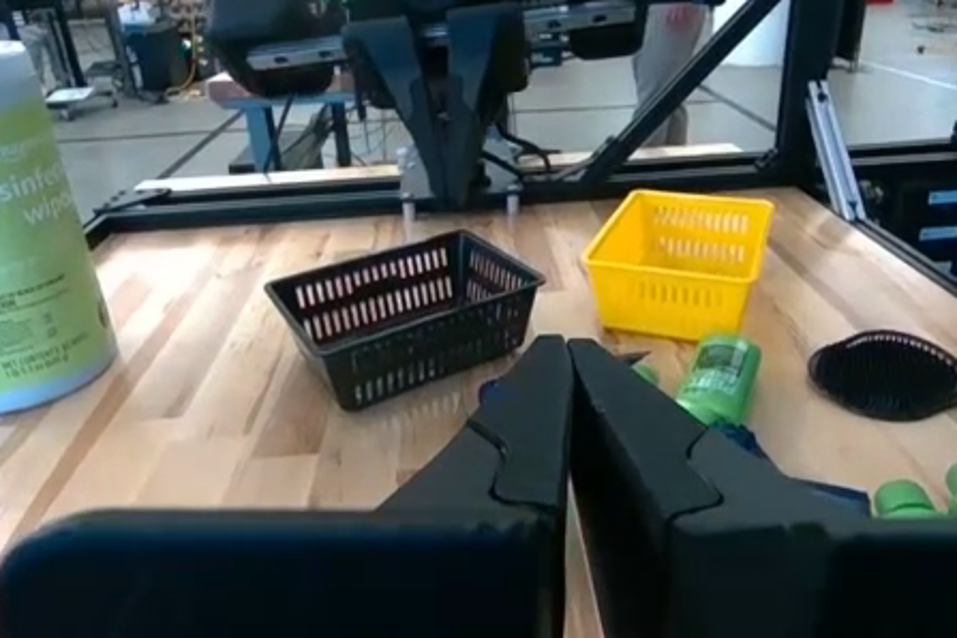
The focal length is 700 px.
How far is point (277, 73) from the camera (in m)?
0.318
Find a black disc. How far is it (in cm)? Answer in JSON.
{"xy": [885, 373], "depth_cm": 41.6}
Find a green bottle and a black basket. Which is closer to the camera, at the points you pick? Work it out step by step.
Green bottle: at (720, 382), depth ≈ 38.3 cm
Black basket: at (362, 300), depth ≈ 49.4 cm
Depths: 38.3 < 49.4
Answer: green bottle
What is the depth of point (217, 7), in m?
0.282
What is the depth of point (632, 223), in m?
0.565
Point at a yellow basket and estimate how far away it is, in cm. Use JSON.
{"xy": [677, 251], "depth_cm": 57.8}
